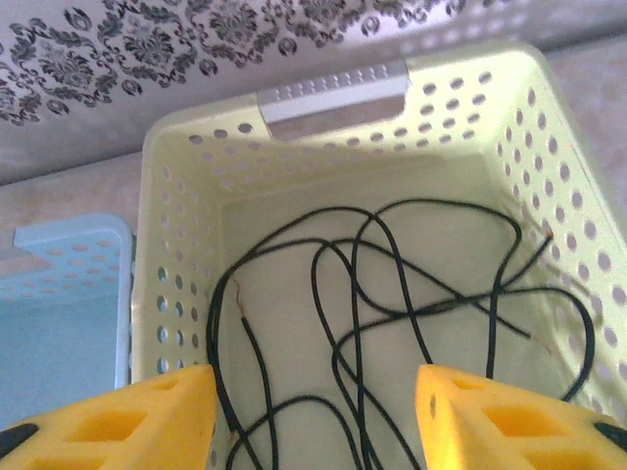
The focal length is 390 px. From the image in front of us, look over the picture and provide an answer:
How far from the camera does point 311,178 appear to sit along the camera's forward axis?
26.5cm

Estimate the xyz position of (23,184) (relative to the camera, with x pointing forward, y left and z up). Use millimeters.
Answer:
(334, 255, 48)

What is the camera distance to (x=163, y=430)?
63mm

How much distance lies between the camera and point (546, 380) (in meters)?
0.21

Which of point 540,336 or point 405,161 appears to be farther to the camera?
point 405,161

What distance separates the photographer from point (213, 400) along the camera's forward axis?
91 mm

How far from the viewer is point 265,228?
266 mm

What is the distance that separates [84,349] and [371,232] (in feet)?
0.68

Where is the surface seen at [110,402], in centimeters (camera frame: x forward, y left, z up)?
(7.1, 3.8, -3.1)

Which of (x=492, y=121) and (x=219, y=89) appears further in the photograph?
(x=219, y=89)

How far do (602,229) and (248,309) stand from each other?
19.2cm

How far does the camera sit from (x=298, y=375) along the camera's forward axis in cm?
22.8

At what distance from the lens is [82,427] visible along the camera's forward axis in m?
0.07

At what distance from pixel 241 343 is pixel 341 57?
0.715 ft

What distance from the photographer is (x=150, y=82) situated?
28.1cm

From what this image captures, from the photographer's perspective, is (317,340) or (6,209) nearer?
(317,340)

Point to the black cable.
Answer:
[343,294]

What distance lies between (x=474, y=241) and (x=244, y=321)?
15.3cm
